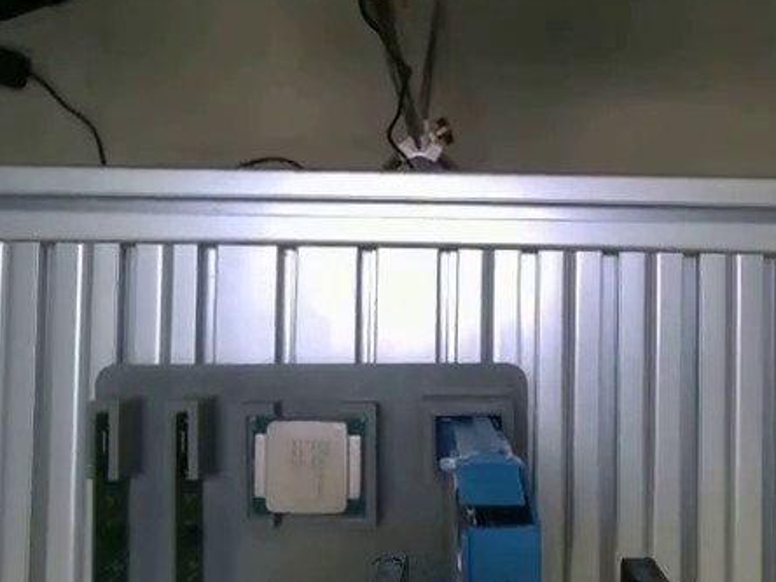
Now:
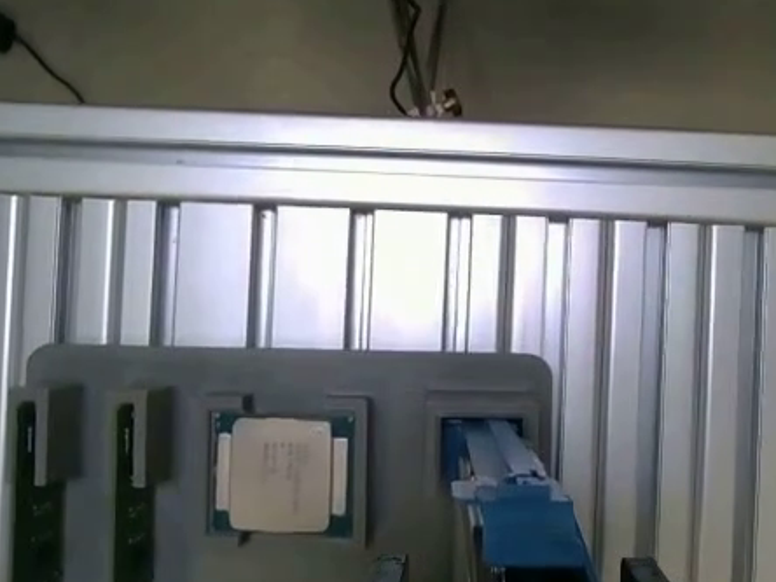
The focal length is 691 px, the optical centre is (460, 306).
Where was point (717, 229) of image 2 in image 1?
[661, 256]
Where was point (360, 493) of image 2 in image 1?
[372, 480]
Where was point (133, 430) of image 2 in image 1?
[188, 433]
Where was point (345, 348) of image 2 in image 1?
[356, 362]
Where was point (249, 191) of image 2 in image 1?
[273, 235]
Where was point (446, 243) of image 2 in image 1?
[437, 274]
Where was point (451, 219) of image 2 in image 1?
[441, 253]
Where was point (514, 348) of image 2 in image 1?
[496, 359]
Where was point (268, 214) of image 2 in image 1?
[289, 252]
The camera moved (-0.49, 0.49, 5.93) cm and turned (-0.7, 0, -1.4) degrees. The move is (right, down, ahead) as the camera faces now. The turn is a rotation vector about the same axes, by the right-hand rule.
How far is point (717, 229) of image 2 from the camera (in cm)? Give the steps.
Same point in image 1: (661, 256)
Lens distortion: small
Without the rotation = (661, 256) rotated by (0.7, 0, 1.4) degrees = (662, 252)
Parallax in x = 662 - 717 = -55 px
Pixels from centre = 662 - 460 = 202 px
Depth = (focal length * move right - pixels from centre * move ahead) / parallax = (691 * (-0.49) - 202 * 5.93) / (-55) = (-338.59 - 1197.86) / (-55) = -1536.45 / (-55) = 27.9 cm
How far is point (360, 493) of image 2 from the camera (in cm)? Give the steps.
Same point in image 1: (372, 480)
Lens distortion: small
Without the rotation = (372, 480) rotated by (0.7, 0, 1.4) degrees = (368, 469)
Parallax in y = 469 - 493 = -24 px
Pixels from centre = 469 - 306 = 163 px
Depth = (focal length * move down - pixels from centre * move ahead) / parallax = (691 * 0.49 - 163 * 5.93) / (-24) = (338.59 - 966.59) / (-24) = -628 / (-24) = 26.2 cm
